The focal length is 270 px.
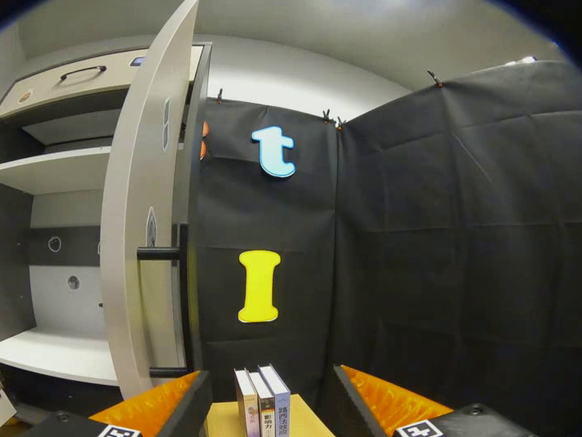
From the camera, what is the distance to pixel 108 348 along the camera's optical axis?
1.426 ft

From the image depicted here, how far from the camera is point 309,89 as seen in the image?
56.87 inches

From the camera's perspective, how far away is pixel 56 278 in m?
0.501

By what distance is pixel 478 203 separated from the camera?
0.670 meters

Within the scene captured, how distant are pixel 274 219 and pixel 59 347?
3.028 ft

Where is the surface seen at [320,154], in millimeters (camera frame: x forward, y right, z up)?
(1257, 148, 360)

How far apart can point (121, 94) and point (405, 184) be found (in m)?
0.946

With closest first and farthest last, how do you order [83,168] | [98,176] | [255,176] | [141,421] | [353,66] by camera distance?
[141,421], [83,168], [98,176], [255,176], [353,66]

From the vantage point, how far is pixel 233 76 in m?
1.240

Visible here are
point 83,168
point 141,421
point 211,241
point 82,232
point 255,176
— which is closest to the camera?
point 141,421

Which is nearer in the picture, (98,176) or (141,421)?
(141,421)

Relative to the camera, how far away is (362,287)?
100.6 cm

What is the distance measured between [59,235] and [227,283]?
0.639 metres

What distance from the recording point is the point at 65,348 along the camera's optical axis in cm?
36.3

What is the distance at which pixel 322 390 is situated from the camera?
1028 millimetres

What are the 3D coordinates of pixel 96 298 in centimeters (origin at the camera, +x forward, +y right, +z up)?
(54.5, -53.8, -23.4)

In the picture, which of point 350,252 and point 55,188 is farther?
point 350,252

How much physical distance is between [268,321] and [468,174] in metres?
0.983

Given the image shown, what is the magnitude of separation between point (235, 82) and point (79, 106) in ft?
3.331

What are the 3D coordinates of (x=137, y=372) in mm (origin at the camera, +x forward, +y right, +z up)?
(106, -88, -98)

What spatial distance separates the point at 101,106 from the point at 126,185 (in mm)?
530

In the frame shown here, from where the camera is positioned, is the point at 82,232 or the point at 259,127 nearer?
the point at 82,232

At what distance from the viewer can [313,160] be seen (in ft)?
4.038
